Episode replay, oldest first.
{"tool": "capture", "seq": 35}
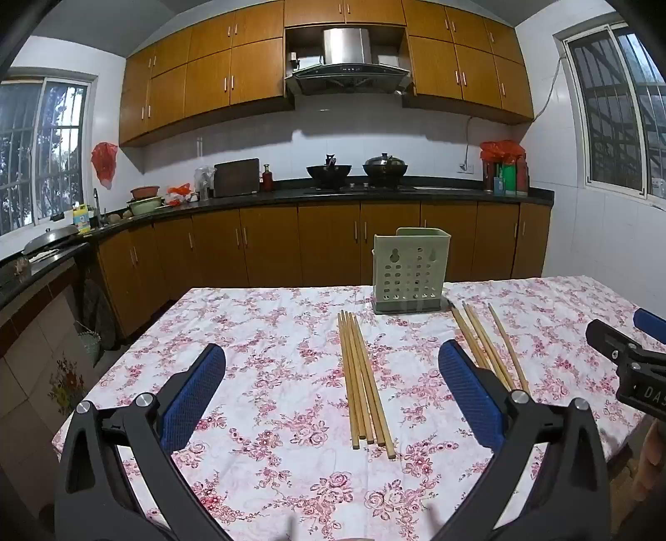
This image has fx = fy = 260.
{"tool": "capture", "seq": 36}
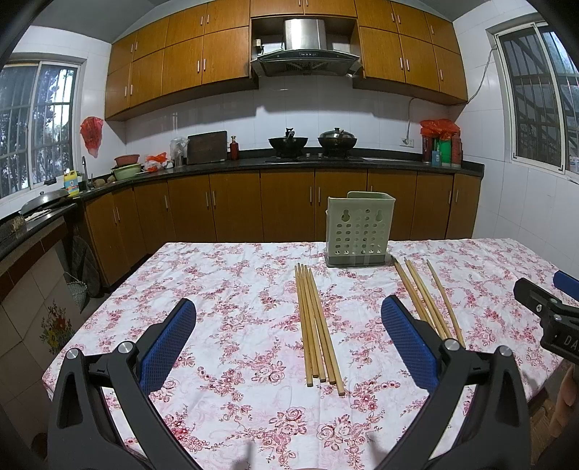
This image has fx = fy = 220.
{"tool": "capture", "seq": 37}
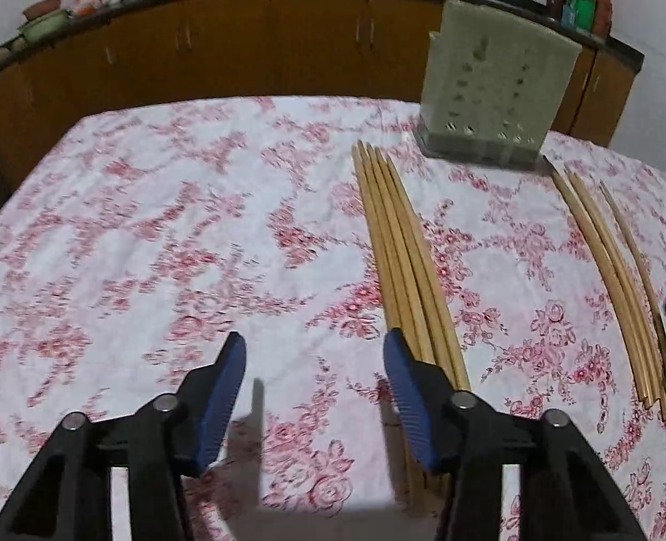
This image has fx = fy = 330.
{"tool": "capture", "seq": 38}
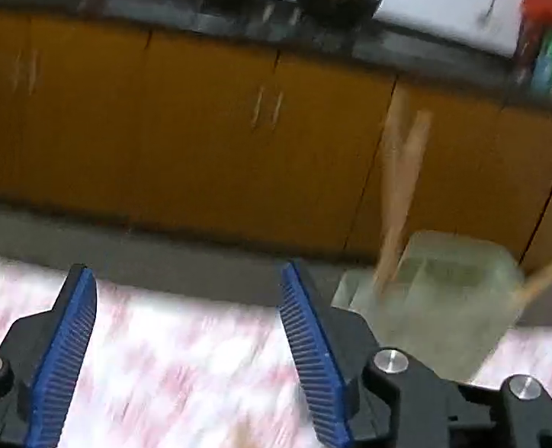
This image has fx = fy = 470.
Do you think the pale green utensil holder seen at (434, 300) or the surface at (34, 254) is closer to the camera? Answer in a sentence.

I'd say the pale green utensil holder seen at (434, 300).

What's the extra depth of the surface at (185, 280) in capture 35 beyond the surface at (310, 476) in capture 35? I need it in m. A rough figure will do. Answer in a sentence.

The surface at (185, 280) in capture 35 is farther by 1.6 metres.

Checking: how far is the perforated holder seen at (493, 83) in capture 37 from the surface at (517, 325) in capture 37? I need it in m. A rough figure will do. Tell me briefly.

Roughly 0.2 metres.

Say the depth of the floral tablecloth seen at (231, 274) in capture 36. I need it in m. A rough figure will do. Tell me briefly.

0.4 metres from the camera.

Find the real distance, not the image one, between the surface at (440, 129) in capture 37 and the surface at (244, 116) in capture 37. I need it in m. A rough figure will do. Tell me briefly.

0.2 metres

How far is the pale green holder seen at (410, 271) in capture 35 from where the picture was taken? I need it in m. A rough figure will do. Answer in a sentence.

That's 0.4 metres.

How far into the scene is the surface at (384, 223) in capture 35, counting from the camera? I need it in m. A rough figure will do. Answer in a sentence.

The camera is 1.6 metres from the surface at (384, 223) in capture 35.

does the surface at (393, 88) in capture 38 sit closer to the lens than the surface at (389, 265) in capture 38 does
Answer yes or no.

no

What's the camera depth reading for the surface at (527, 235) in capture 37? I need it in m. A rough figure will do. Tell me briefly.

Roughly 0.2 metres from the viewpoint.

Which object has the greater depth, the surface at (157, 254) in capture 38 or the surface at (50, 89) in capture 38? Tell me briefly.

the surface at (157, 254) in capture 38

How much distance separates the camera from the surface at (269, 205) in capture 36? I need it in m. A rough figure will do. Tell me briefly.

About 1.6 metres from the camera.

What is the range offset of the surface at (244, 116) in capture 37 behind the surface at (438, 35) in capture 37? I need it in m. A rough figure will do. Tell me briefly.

Roughly 0.1 metres farther from the camera.

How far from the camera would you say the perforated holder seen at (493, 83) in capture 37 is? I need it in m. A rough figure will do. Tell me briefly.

About 0.2 metres from the camera.

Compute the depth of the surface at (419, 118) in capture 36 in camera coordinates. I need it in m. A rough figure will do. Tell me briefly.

Approximately 1.8 metres.

